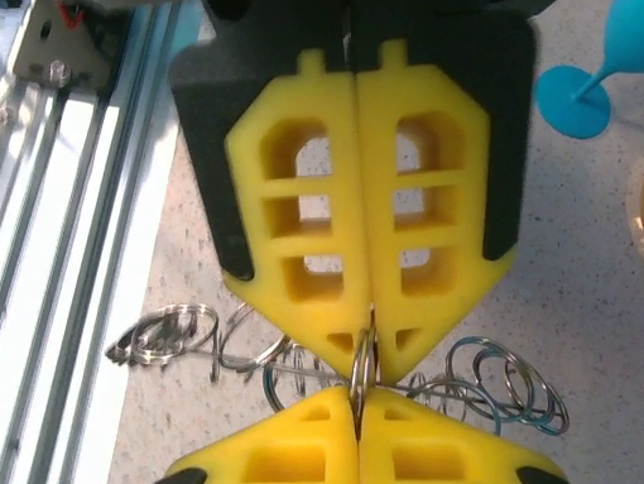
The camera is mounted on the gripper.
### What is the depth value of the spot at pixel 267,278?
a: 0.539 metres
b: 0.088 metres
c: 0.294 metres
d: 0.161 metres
b: 0.088 metres

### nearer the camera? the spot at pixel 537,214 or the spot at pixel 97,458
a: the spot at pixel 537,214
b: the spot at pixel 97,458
b: the spot at pixel 97,458

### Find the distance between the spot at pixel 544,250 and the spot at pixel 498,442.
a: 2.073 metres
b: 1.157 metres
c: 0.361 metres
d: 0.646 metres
c: 0.361 metres

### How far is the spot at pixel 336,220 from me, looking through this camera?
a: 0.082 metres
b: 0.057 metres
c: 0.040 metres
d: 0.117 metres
a: 0.082 metres

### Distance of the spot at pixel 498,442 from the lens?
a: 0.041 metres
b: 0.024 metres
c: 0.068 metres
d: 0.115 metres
c: 0.068 metres

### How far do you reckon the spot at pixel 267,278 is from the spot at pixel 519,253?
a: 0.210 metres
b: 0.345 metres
b: 0.345 metres

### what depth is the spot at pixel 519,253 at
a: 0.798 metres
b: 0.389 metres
b: 0.389 metres

